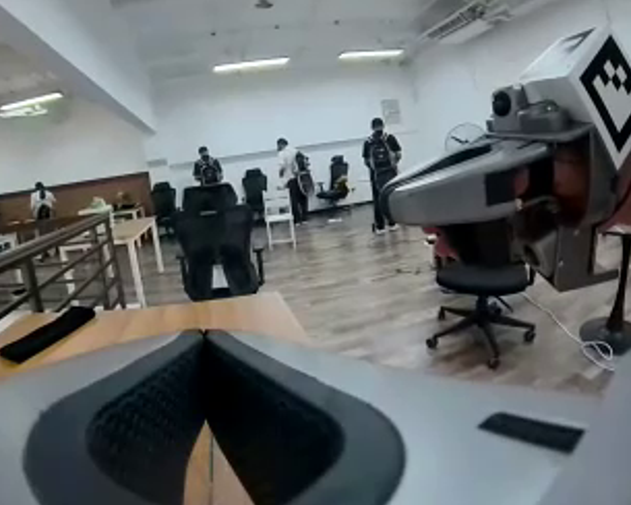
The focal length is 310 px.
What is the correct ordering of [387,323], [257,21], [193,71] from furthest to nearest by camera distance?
1. [193,71]
2. [257,21]
3. [387,323]

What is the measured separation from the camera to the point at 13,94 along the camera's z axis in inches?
119.37

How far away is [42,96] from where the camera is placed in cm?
315.2

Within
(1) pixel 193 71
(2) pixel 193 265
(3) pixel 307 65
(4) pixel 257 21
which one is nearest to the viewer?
(2) pixel 193 265

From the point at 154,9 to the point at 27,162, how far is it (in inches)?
139.07

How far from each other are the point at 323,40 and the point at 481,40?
2749mm

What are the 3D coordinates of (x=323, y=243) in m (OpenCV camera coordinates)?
(0.120, -0.129, 4.596)

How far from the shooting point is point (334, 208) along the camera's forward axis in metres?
6.126

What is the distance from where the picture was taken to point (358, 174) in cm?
585.3

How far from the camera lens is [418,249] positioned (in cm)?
388.4

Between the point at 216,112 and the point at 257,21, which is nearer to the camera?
the point at 257,21

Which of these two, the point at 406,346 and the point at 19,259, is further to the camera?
the point at 406,346

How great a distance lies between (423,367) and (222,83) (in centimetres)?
497.4

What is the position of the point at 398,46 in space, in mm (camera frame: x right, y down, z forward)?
(1806, -3727, 5299)

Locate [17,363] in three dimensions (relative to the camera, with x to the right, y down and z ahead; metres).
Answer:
(-0.770, 0.368, 0.610)

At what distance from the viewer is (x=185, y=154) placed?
4754 mm

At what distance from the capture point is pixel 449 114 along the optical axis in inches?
215.94

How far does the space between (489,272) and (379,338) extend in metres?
0.796

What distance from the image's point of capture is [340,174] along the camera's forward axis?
18.655 ft

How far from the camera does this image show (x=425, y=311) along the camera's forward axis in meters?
2.490

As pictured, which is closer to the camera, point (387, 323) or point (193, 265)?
point (193, 265)

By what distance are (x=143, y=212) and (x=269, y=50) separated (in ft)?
11.824

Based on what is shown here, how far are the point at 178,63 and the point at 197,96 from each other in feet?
2.181
